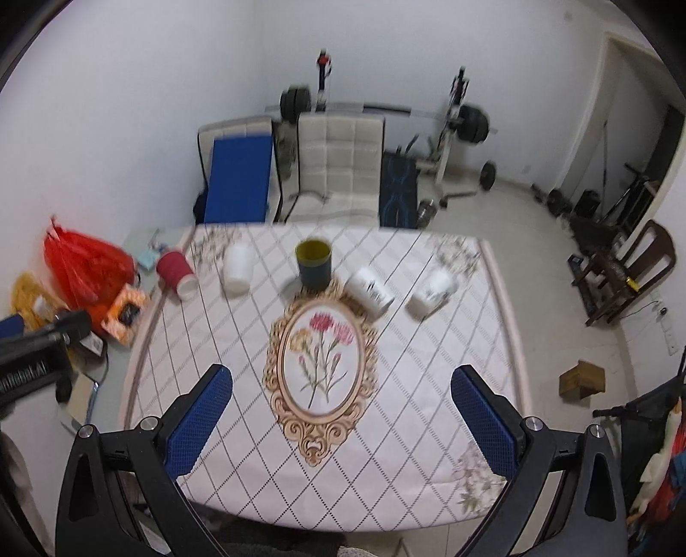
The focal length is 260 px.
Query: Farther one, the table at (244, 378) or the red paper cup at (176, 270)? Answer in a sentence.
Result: The red paper cup is the more distant one.
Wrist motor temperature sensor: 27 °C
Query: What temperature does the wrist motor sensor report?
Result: 27 °C
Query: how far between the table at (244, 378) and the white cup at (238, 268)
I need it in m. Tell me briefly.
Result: Somewhere around 0.25 m.
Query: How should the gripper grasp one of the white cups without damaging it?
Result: Gently, with light pressure
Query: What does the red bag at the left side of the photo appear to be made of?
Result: Thin plastic
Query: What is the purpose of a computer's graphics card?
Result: A graphics card processes and renders images for output to a display.
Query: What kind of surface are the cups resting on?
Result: The cups are resting on a table with a light covering that has a diamond pattern and a floral design.
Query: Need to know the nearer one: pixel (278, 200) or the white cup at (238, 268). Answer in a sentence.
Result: I'd say the white cup at (238, 268).
